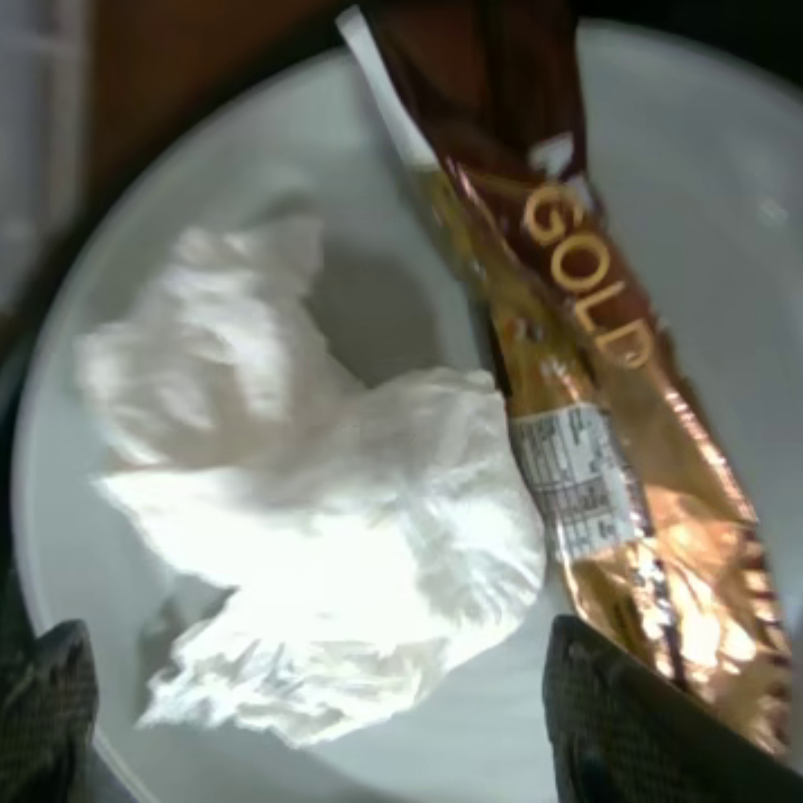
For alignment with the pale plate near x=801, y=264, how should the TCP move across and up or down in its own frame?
right 9.0 centimetres, then up 3.5 centimetres
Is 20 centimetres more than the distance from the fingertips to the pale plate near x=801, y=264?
yes
